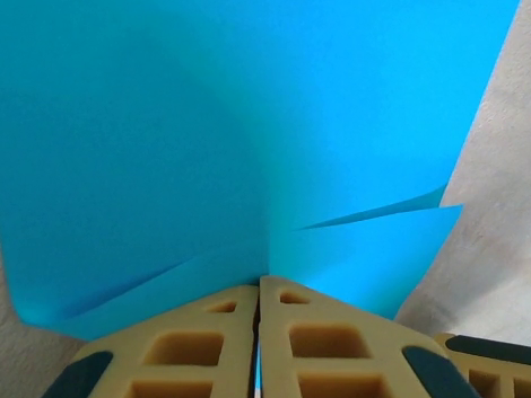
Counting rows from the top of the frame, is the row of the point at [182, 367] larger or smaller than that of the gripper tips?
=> Larger.
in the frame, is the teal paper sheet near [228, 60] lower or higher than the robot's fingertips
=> Higher.
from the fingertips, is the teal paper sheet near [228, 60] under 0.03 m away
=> No.
